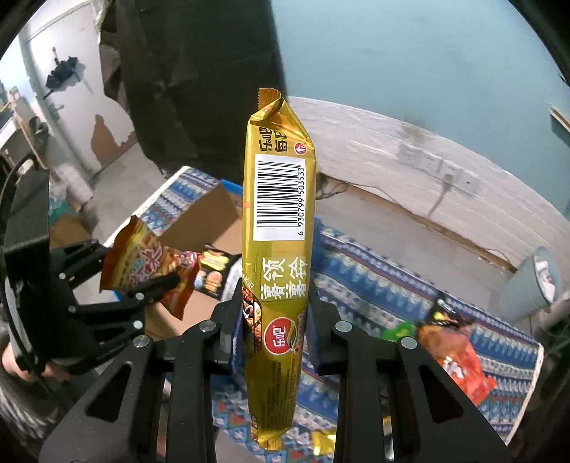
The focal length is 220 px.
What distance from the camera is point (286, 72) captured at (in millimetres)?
732

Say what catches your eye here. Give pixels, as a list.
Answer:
- grey bin (531,284)
- dark umbrella (63,75)

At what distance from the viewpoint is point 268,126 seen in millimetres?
88

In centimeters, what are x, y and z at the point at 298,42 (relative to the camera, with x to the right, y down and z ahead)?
(8.3, -69.9, 58.9)

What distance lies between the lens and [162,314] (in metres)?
0.373

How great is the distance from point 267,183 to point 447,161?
0.812 metres

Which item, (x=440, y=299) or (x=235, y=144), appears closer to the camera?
(x=440, y=299)

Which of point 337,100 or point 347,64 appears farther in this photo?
point 337,100

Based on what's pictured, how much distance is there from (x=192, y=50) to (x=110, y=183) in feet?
5.539

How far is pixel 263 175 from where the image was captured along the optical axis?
8.8 cm

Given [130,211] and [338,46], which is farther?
[130,211]

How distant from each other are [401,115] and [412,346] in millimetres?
784

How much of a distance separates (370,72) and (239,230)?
0.661 metres

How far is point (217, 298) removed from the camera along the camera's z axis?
37.4 centimetres

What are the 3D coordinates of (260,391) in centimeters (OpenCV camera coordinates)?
(-0.8, 8.3, 9.1)

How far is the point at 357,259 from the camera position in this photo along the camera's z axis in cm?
37.1

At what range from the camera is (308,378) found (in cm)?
27.8

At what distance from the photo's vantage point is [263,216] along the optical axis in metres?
0.089
